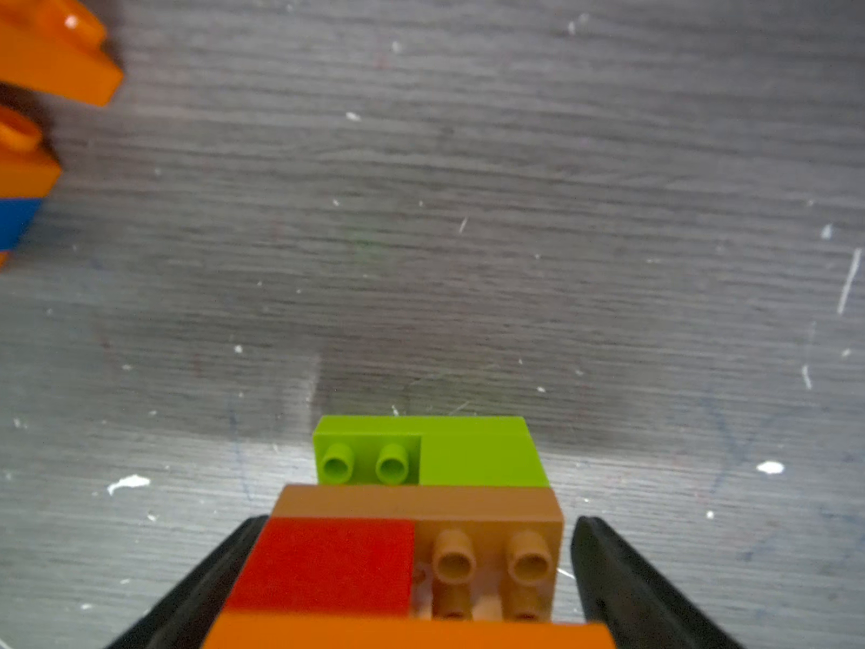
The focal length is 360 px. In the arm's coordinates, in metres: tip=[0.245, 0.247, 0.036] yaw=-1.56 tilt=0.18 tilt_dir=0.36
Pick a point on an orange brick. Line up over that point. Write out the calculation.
Orange brick: at (29, 44)
Going straight down, the gripper lands at: (442, 473)
Offset right in the image ~ -0.073 m
Offset up in the image ~ 0.102 m
Image right, in the arm's axes = (cos(yaw), sin(yaw)) = (cos(-1.56), sin(-1.56)) = (0.011, -1.000)
Image up, in the arm's axes = (-sin(yaw), cos(yaw)) = (1.000, 0.011)
Move = offset right * image right + offset up * image up = -0.073 * (0.011, -1.000) + 0.102 * (1.000, 0.011) = (0.101, 0.074) m
Goal = tip + move = (0.245, 0.247) + (0.101, 0.074) = (0.346, 0.321) m
Length of the move = sqrt(0.101**2 + 0.074**2) = 0.125 m
Lined up already (within 0.02 m)? 0.125 >= 0.02, so no
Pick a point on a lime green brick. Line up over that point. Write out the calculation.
Lime green brick: at (422, 449)
Going straight down, the gripper lands at: (442, 473)
Offset right in the image ~ -0.005 m
Offset up in the image ~ 0.023 m
Image right, in the arm's axes = (cos(yaw), sin(yaw)) = (cos(-1.56), sin(-1.56)) = (0.011, -1.000)
Image up, in the arm's axes = (-sin(yaw), cos(yaw)) = (1.000, 0.011)
Move = offset right * image right + offset up * image up = -0.005 * (0.011, -1.000) + 0.023 * (1.000, 0.011) = (0.023, 0.005) m
Goal = tip + move = (0.245, 0.247) + (0.023, 0.005) = (0.268, 0.252) m
Length of the move = sqrt(0.023**2 + 0.005**2) = 0.024 m
Lined up already (within 0.02 m)? 0.024 >= 0.02, so no
